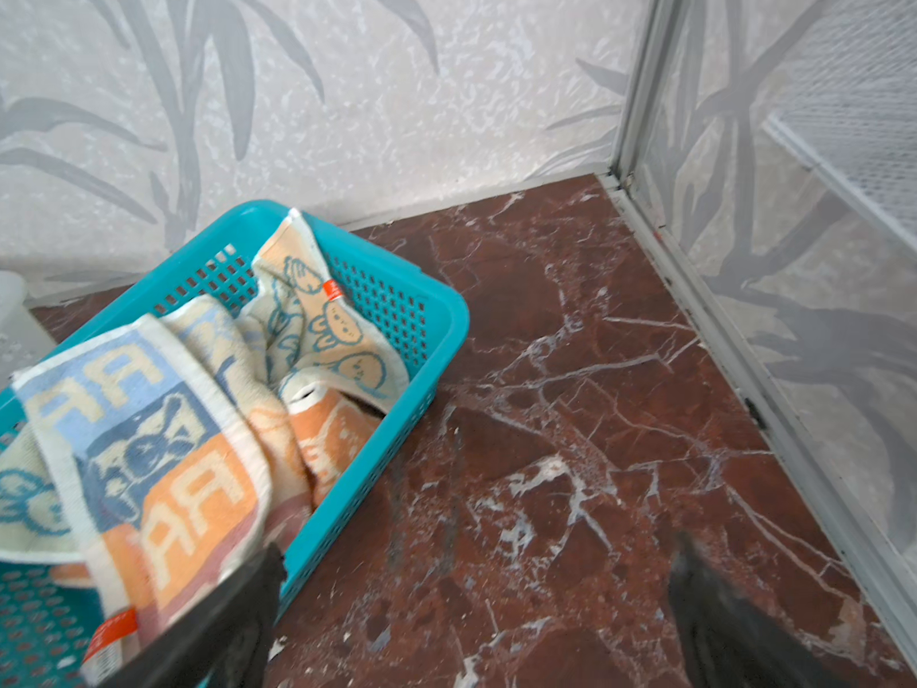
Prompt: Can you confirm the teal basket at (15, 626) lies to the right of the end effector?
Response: no

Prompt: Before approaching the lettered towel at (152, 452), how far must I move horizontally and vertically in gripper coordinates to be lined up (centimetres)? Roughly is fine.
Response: Shift 22 cm left and 10 cm down.

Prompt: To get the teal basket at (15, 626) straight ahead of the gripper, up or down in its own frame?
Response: Move the gripper down.

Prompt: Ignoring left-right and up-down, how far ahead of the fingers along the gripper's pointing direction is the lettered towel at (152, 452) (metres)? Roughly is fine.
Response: 0.15 m ahead.

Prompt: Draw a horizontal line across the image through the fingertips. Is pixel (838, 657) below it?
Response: Yes.

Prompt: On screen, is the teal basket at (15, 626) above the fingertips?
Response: No.

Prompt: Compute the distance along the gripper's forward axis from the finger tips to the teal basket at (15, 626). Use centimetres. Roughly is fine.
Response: 9 cm more.

